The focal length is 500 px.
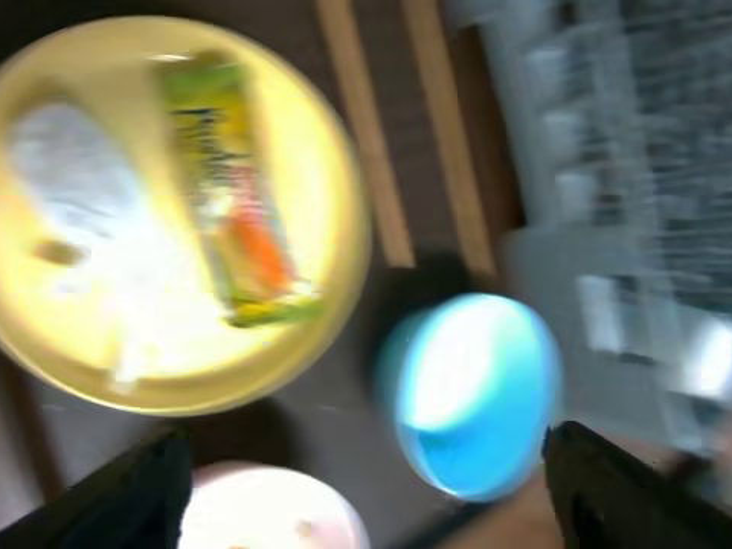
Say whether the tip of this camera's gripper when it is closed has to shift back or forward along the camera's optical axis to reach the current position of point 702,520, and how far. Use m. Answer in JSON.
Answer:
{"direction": "back", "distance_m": 0.034}

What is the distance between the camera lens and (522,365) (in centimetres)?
33.6

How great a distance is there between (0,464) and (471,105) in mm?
341

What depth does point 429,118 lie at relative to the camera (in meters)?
0.334

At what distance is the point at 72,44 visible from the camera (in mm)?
212

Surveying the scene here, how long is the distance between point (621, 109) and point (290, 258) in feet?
0.686

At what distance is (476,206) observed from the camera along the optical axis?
356 mm

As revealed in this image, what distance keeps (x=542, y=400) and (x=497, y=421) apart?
0.034 metres

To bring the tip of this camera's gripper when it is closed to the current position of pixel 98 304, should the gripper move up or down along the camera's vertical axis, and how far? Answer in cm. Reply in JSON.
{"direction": "up", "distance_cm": 2.0}

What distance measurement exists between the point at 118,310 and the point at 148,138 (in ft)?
0.278

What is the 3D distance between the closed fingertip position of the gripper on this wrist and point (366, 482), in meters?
0.235

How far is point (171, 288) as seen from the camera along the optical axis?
24.8 centimetres

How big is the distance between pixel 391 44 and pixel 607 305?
0.222 m

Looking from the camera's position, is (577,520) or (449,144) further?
(449,144)

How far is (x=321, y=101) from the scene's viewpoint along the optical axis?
292 mm

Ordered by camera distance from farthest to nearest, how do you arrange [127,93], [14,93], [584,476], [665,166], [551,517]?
[665,166] → [551,517] → [127,93] → [14,93] → [584,476]

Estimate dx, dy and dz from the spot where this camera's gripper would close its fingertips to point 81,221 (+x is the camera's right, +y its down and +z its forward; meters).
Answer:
(-0.122, -0.057, 0.117)

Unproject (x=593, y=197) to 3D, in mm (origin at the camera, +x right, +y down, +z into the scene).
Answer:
(144, -49, 313)

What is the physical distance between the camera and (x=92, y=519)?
0.070m

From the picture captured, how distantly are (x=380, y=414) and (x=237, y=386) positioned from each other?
0.334 ft

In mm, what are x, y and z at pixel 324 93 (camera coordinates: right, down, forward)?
(-25, -107, 293)

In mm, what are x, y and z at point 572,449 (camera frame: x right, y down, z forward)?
(36, 31, 87)

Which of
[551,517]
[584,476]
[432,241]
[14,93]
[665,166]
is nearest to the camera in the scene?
[584,476]

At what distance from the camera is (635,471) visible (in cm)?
7.3

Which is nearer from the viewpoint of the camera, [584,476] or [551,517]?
[584,476]

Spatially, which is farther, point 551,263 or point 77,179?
point 551,263

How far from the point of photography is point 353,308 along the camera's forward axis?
0.997 feet
